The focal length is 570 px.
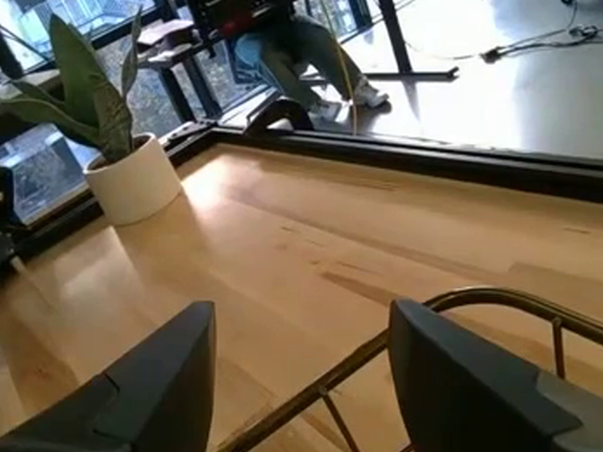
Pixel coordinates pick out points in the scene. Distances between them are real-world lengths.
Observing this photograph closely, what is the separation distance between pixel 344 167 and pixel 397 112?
2.64 metres

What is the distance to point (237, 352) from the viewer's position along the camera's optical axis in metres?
0.38

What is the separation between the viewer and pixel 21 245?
67.6cm

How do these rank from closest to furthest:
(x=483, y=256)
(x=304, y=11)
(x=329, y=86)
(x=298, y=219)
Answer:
(x=483, y=256)
(x=298, y=219)
(x=304, y=11)
(x=329, y=86)

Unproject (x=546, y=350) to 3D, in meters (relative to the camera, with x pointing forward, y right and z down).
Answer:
(0.293, 0.122, 0.062)

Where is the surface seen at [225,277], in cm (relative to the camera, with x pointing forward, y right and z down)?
(46.4, -6.4, 4.2)

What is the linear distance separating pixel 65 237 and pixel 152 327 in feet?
1.06

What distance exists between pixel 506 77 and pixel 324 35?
95.2cm

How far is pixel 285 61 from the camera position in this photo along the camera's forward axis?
3.10 m

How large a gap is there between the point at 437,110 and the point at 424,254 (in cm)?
267.0

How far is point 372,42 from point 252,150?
3.34 metres

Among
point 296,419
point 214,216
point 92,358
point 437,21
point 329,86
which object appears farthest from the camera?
point 437,21

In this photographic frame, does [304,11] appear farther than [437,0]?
No

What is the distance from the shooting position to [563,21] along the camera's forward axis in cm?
326.0

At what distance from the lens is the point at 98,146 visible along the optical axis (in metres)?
0.64

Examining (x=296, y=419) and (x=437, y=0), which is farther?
(x=437, y=0)

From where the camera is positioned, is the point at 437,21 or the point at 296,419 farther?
the point at 437,21

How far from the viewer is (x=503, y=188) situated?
1.418 feet

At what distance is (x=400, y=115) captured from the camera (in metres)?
3.06

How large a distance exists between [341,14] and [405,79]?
2.054ft

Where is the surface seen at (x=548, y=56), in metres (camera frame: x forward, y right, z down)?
(2.994, 1.250, -0.865)

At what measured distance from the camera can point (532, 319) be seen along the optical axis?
31.4 cm

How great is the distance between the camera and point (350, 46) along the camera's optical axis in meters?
3.81
